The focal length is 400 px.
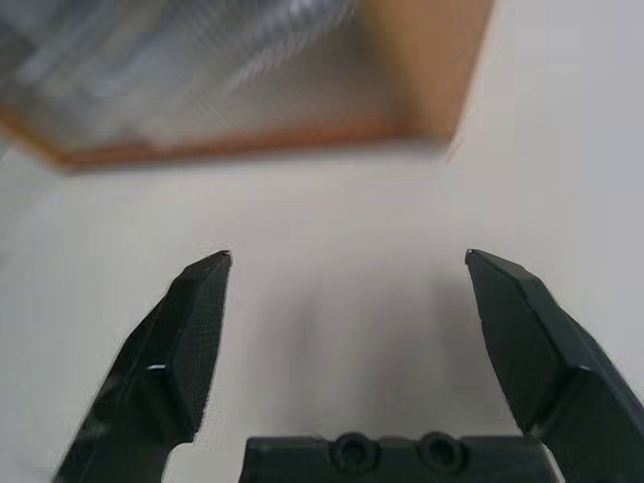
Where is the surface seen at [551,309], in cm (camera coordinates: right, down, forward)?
(4.5, 1.3, 7.5)

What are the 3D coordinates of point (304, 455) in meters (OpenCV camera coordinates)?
(-0.002, 0.033, 0.061)

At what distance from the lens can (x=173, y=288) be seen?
8.2cm

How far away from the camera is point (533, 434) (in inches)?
2.91

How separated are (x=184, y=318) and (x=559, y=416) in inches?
2.77

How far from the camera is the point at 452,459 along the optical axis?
0.198ft

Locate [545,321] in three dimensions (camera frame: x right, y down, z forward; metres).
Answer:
(0.042, 0.015, 0.072)

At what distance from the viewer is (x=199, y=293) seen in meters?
0.082

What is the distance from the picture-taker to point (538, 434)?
2.93 inches

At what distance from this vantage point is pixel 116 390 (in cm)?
6.2

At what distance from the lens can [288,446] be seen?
6.2cm

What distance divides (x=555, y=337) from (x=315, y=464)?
0.153ft

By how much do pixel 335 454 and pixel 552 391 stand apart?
3.9 cm

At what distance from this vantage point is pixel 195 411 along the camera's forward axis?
0.076 metres

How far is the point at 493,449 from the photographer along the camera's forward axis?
60 mm

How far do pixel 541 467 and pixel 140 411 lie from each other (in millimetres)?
63

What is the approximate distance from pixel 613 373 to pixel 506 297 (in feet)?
0.079

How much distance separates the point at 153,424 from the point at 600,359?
3.01 inches
